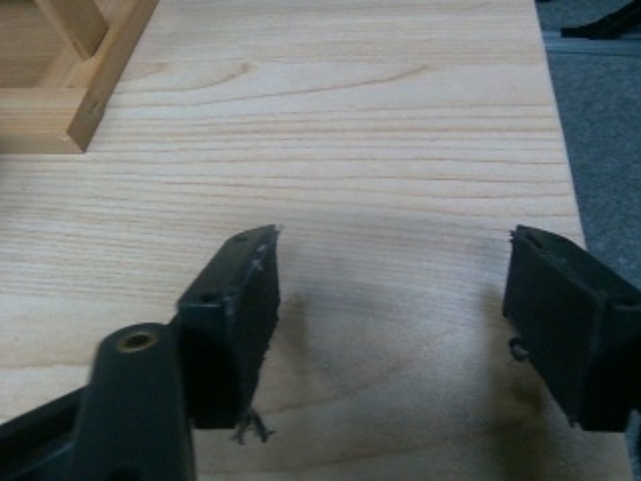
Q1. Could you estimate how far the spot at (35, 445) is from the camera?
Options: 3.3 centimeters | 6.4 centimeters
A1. 6.4 centimeters

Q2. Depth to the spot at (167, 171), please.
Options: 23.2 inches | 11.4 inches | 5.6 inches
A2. 5.6 inches

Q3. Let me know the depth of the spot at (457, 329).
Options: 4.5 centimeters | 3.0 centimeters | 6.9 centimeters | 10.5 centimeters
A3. 10.5 centimeters

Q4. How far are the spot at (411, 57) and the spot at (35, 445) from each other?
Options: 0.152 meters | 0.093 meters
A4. 0.152 meters

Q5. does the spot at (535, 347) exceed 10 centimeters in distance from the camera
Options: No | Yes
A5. No

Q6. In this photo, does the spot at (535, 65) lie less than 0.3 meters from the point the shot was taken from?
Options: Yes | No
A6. Yes

